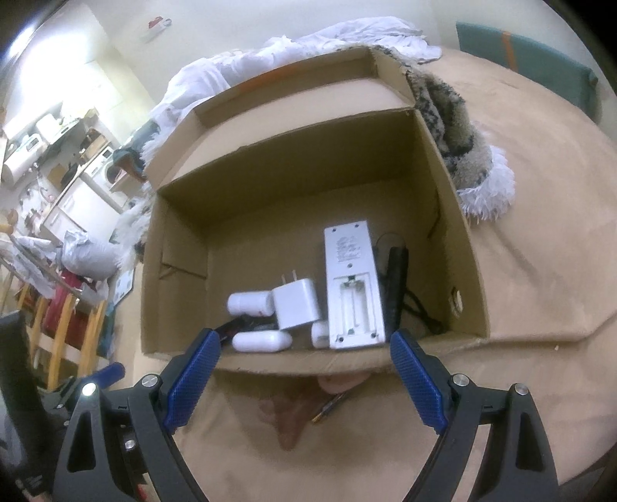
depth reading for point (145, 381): 6.5 cm.
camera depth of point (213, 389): 23.6 cm.
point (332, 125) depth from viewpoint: 17.3 cm.
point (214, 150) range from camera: 22.2 cm.
